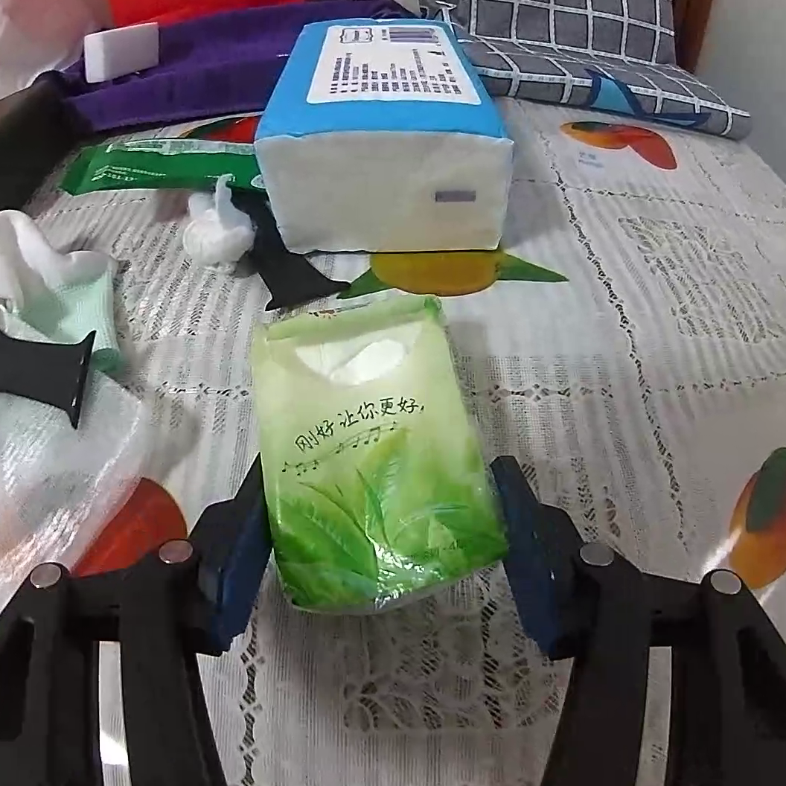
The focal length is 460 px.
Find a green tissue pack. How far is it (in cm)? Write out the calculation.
Pixel: (378, 460)
Opposite edges: (263, 475), (477, 435)
Apparent size = √((477 − 263)² + (475 − 435)²) = 218 px
True size ≈ 5.0 cm
Distance from the camera = focal length × true size ÷ apparent size = 460 × 5.0 ÷ 218 = 10.6 cm
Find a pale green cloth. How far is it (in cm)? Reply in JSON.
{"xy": [73, 311], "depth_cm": 15.5}
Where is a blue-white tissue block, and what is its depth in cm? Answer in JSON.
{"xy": [385, 140], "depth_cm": 13.9}
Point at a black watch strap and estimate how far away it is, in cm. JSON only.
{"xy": [28, 367], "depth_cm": 12.9}
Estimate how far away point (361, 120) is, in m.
0.139
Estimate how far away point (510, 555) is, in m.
0.091
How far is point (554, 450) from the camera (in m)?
0.129
